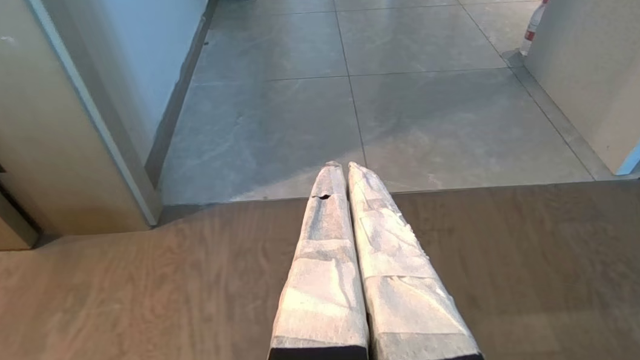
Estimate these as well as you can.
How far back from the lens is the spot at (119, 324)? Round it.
Maybe 79 cm.
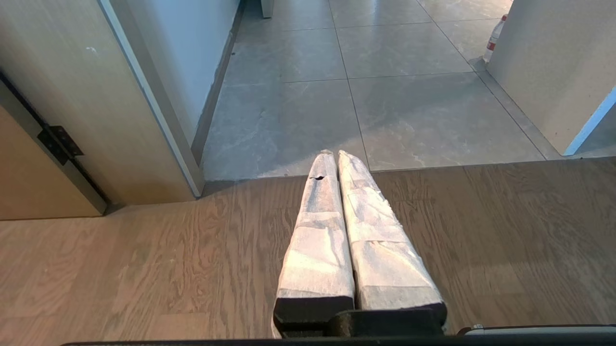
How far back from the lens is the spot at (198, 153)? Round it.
Maybe 111 cm.
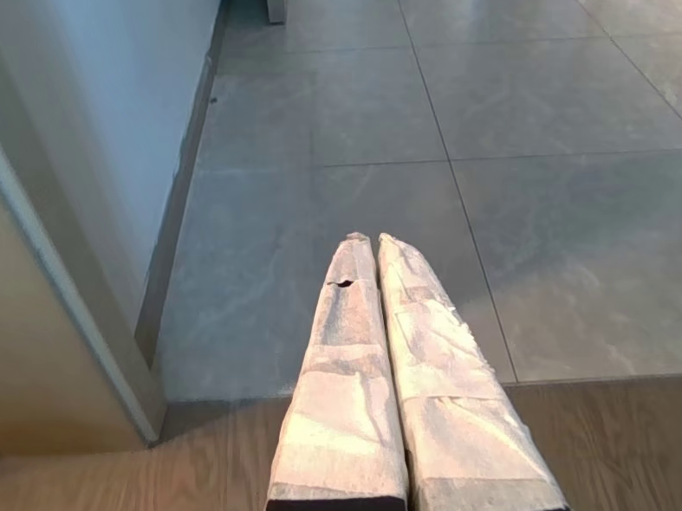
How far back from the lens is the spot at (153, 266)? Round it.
Maybe 98 cm.
